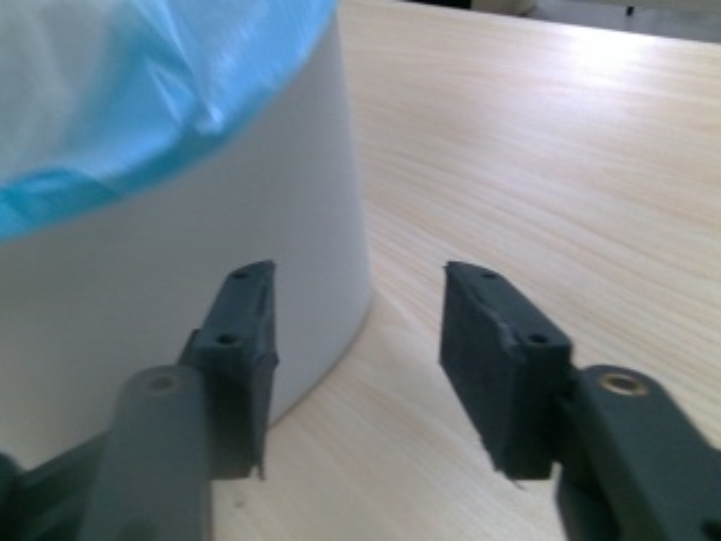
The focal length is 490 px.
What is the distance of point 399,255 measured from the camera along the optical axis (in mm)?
281

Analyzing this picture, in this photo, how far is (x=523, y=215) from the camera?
288mm

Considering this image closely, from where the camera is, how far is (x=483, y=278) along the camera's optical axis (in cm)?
9.8

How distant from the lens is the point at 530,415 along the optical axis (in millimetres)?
79

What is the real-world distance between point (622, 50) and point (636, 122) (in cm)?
10.6

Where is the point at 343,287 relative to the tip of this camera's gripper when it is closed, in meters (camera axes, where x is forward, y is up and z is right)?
(0.103, -0.001, -0.006)

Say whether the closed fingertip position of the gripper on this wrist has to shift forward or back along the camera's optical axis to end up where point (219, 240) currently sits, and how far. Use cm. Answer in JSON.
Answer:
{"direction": "forward", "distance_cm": 3.8}

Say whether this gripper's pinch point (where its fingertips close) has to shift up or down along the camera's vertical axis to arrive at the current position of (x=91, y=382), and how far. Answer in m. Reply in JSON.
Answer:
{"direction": "down", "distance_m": 0.029}

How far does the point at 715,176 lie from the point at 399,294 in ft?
0.622

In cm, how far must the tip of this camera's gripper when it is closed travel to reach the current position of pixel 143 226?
6.4

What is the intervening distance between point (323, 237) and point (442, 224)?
122 millimetres

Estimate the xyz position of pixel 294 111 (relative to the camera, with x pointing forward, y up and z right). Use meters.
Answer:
(0.151, 0.049, -0.021)

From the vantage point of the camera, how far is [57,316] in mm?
128

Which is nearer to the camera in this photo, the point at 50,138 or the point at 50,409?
the point at 50,138

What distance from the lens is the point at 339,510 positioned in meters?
0.190

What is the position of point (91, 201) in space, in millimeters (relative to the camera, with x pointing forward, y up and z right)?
(76, 11, -44)

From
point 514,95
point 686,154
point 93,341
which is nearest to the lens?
point 93,341

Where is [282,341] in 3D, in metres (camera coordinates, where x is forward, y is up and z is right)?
(0.193, -0.028, -0.031)

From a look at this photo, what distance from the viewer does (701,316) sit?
0.229 meters

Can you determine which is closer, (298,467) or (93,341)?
(93,341)

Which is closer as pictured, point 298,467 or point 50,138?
point 50,138

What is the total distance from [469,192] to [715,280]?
13.0cm

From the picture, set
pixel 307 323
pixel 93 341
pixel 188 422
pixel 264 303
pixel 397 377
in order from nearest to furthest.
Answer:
pixel 188 422
pixel 264 303
pixel 93 341
pixel 307 323
pixel 397 377

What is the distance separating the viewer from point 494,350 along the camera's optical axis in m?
0.084

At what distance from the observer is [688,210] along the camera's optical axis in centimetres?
27.4

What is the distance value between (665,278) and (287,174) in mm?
193

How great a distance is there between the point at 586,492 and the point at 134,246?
11.8 cm
